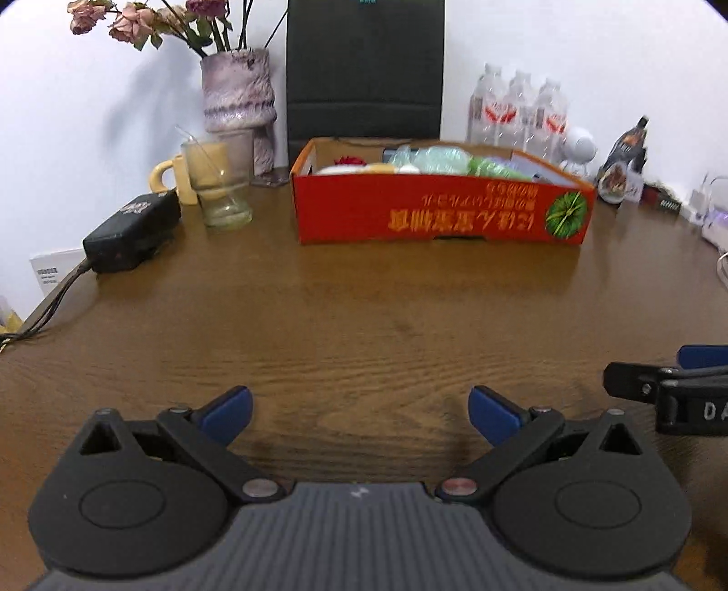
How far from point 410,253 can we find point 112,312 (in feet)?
0.886

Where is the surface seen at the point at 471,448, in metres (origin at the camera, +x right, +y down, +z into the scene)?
(0.051, 0.068, 0.146)

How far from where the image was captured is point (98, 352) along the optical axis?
0.635 ft

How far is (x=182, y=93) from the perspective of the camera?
52.6 cm

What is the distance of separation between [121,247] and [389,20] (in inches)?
19.16

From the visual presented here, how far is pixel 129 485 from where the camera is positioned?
49 millimetres

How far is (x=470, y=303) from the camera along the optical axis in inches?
9.52

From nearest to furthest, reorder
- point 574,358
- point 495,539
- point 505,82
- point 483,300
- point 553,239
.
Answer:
1. point 495,539
2. point 574,358
3. point 483,300
4. point 553,239
5. point 505,82

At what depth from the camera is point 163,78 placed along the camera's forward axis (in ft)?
1.641

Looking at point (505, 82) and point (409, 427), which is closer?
point (409, 427)

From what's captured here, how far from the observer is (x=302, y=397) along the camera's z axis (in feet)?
0.570

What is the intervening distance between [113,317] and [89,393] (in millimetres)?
86

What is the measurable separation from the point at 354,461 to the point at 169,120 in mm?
740

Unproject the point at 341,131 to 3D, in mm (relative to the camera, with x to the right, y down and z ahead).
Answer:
(-34, -278, 495)

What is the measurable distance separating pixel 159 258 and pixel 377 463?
0.990 ft

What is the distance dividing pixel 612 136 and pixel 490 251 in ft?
2.008

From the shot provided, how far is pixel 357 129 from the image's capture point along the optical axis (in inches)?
19.41

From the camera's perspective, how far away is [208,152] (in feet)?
0.979

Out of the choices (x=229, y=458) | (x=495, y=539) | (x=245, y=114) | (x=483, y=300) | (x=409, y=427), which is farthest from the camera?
(x=245, y=114)

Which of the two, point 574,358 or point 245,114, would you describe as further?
point 245,114

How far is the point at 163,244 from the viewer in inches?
13.12

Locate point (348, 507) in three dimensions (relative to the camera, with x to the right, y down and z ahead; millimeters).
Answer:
(-3, 37, 54)

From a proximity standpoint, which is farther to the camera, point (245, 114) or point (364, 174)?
point (245, 114)
